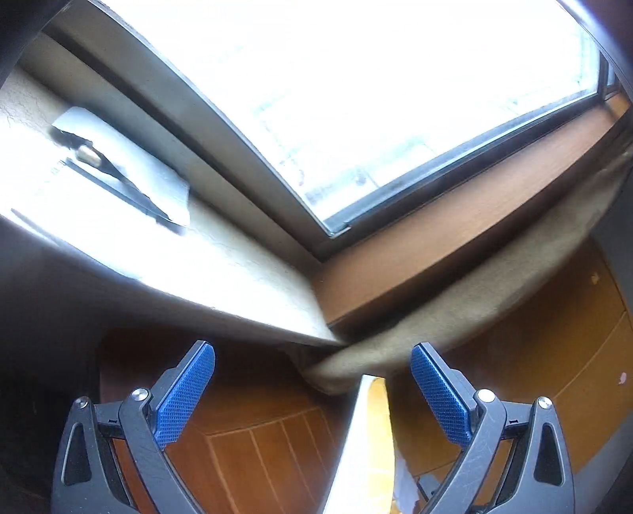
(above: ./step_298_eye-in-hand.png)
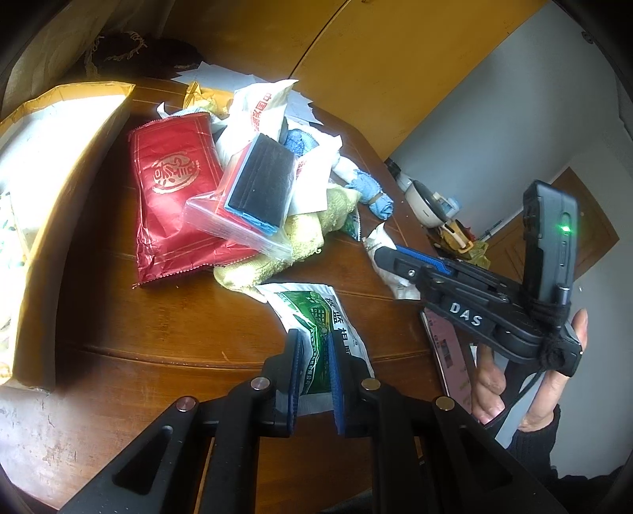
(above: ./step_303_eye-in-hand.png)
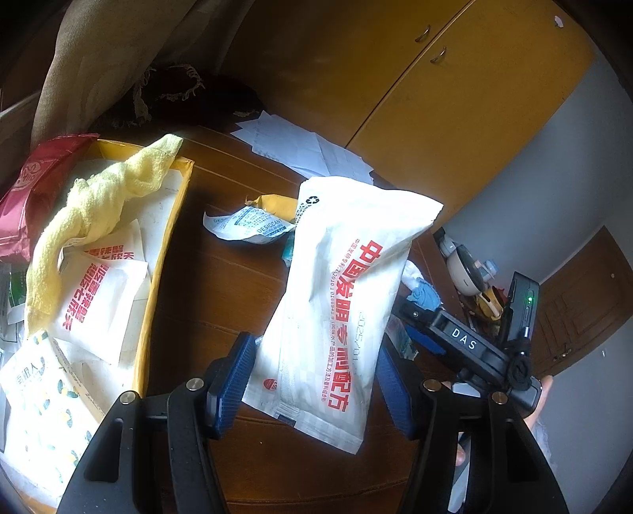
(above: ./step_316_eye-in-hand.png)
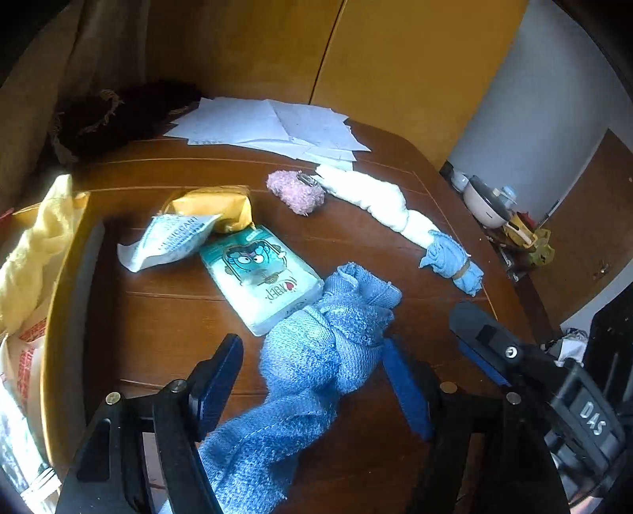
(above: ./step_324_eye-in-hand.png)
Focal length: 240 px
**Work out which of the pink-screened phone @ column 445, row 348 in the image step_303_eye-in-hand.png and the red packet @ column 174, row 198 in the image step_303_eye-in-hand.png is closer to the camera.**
The red packet

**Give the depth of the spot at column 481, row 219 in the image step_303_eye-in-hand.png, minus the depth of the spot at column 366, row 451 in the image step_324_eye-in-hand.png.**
1787 millimetres

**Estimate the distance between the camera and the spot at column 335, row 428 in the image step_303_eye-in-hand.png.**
142 millimetres

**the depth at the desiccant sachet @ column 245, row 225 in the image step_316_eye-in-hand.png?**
201 millimetres

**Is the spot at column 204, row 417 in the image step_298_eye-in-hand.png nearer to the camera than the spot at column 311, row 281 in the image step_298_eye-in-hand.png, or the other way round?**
The spot at column 204, row 417 in the image step_298_eye-in-hand.png

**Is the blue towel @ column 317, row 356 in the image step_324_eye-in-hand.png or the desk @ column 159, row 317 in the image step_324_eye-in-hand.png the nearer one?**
The blue towel

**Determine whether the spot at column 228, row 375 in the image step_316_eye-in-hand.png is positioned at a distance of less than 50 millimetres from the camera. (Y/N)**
N

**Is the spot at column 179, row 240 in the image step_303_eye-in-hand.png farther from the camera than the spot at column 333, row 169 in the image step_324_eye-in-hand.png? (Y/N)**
N

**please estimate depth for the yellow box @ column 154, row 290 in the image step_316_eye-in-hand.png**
112 millimetres

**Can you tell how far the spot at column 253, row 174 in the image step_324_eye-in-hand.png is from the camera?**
254 millimetres

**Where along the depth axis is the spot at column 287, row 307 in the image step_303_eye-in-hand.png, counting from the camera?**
123 millimetres

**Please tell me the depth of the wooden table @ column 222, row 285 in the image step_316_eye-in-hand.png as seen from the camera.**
193 millimetres

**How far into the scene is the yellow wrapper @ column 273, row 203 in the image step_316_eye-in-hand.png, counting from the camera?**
227 millimetres

